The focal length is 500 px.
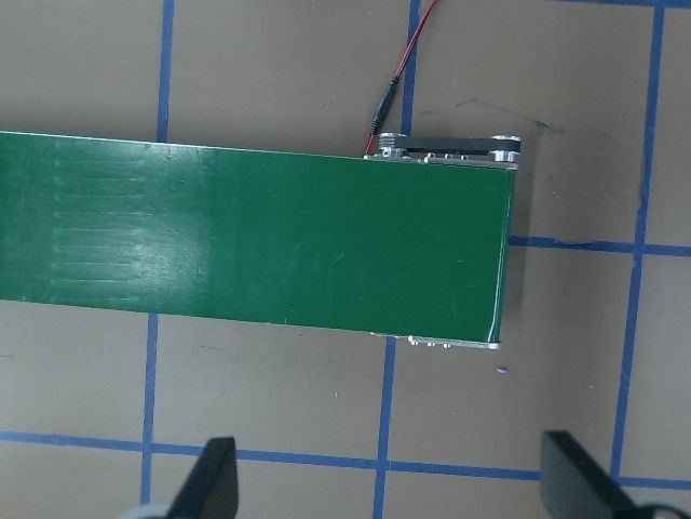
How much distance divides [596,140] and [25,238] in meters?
0.541

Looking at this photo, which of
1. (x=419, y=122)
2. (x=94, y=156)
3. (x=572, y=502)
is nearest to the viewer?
(x=572, y=502)

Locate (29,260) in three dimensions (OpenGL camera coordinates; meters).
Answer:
(-0.284, -0.001, -0.441)

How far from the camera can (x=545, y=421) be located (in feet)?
1.683

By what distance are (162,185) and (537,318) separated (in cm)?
38.0

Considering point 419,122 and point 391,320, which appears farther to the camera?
point 419,122

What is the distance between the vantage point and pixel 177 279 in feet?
1.438

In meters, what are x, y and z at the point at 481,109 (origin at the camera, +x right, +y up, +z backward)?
(0.129, 0.147, -0.491)

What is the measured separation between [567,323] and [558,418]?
9.9 centimetres

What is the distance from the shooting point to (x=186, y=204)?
0.435m

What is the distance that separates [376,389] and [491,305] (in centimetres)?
15.6

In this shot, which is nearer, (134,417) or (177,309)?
(177,309)

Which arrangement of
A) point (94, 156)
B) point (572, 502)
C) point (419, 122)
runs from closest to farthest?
point (572, 502) → point (94, 156) → point (419, 122)

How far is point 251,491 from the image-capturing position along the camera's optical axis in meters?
0.525

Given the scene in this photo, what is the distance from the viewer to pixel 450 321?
1.429ft

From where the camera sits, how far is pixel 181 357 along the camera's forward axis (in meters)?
0.517

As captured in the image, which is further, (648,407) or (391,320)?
(648,407)

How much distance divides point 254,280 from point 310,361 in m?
0.124

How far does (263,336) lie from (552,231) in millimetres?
310

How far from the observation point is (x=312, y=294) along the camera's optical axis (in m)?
0.436

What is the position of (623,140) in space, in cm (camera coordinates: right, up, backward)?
(26.9, 11.7, -49.1)

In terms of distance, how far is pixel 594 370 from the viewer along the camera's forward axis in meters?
0.508

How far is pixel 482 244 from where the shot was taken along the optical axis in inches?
16.96
